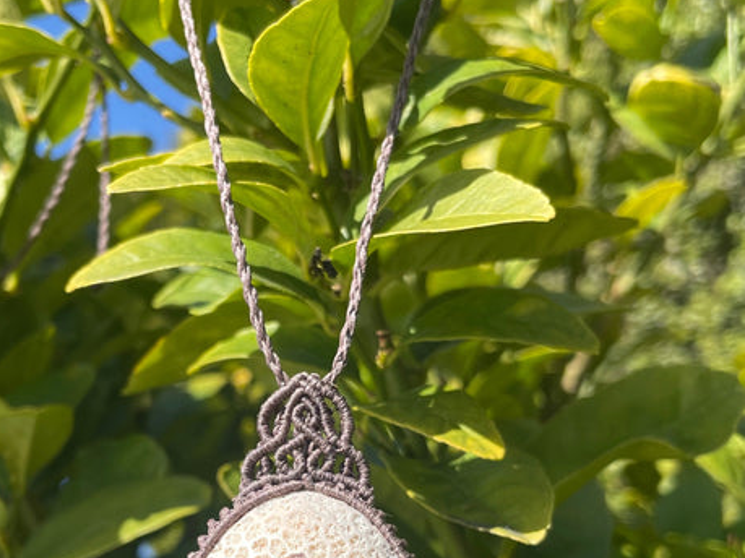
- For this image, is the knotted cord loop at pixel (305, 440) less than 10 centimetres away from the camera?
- nope
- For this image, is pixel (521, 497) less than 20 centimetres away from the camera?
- nope
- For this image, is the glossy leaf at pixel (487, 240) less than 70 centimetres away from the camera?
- yep
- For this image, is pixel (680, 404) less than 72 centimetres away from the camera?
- yep
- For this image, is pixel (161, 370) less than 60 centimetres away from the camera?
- yep
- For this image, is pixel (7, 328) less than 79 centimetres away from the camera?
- yep
